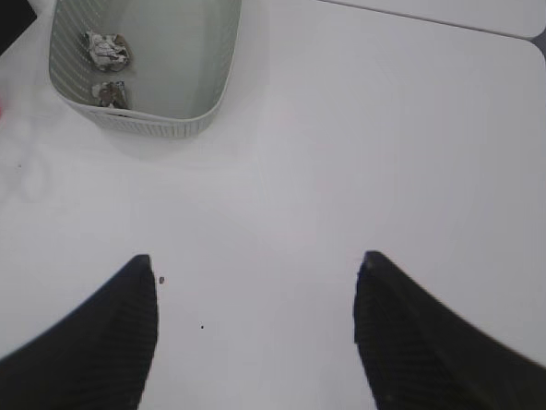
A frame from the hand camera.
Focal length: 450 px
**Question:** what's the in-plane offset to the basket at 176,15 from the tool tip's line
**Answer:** 77 millimetres to the left, 22 millimetres up

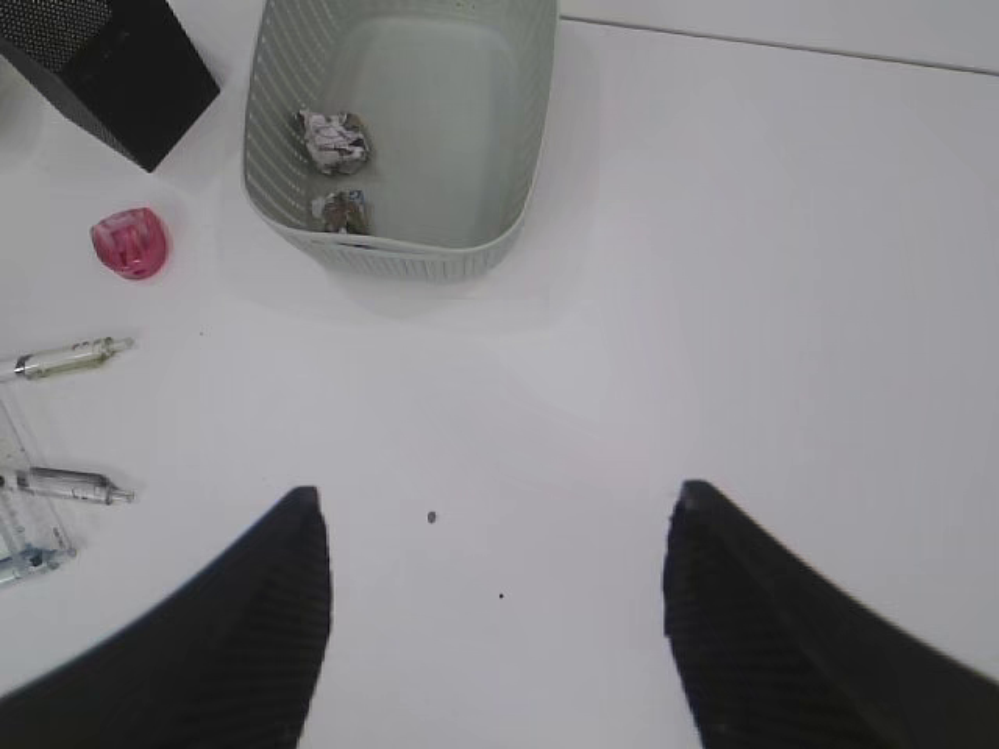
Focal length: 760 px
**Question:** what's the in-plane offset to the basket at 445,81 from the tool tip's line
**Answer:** 24 millimetres to the left, 22 millimetres up

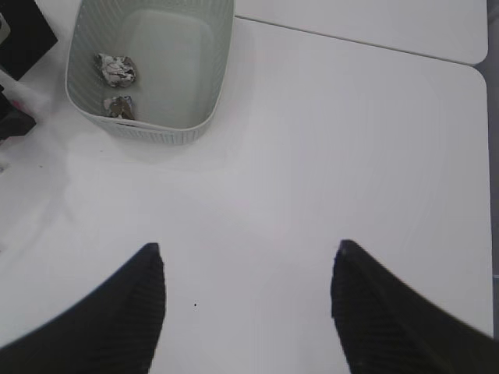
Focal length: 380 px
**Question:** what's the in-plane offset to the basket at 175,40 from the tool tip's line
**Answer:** 85 millimetres to the left, 22 millimetres up

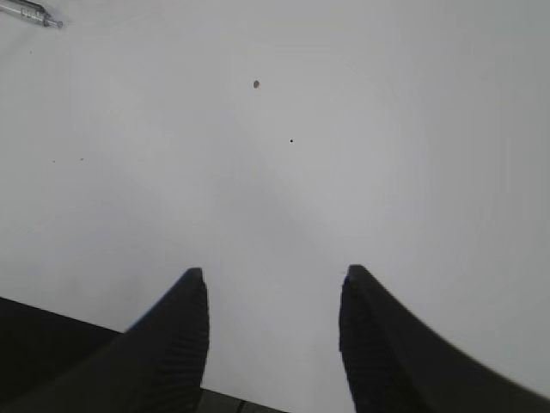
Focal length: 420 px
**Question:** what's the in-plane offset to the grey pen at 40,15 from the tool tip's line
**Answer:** 184 millimetres to the left, 60 millimetres up

